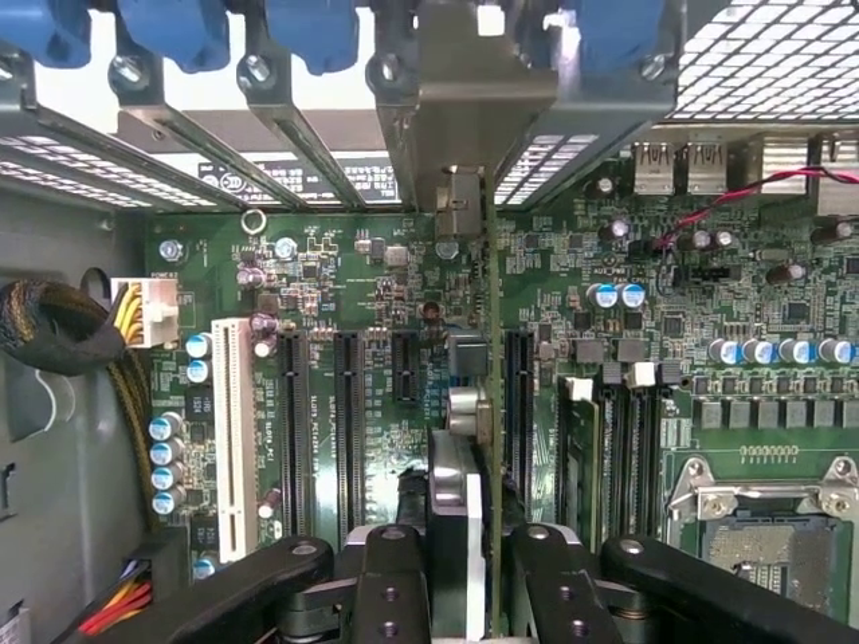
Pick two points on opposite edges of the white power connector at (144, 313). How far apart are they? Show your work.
True size ≈ 2.3 cm
Endpoints: (144, 278), (144, 348)
Size in the image = 348 - 278 = 70 px
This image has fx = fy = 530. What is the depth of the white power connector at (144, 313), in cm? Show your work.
Distance = focal length × true size / size in the image = 530 × 2.3 / 70 = 17.4 cm
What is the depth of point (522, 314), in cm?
19.4
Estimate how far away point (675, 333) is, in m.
0.193
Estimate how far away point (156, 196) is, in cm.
15.9
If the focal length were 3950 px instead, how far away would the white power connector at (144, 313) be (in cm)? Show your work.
Distance = focal length × true size / size in the image = 3950 × 2.3 / 70 = 129.8 cm
